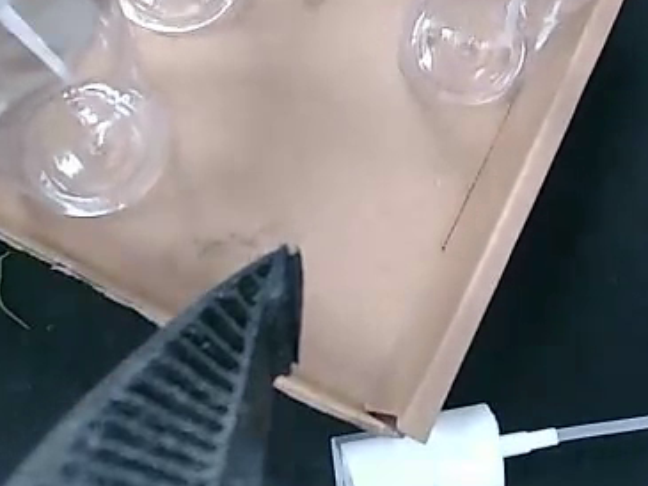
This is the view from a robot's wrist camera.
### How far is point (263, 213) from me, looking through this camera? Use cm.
~22.4 cm

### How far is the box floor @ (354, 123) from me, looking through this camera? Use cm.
~22.9 cm

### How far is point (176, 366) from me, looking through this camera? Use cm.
~10.2 cm

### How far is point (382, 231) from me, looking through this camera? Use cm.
~22.3 cm

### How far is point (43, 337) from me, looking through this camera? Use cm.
~21.9 cm

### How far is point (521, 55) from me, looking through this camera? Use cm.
~20.1 cm

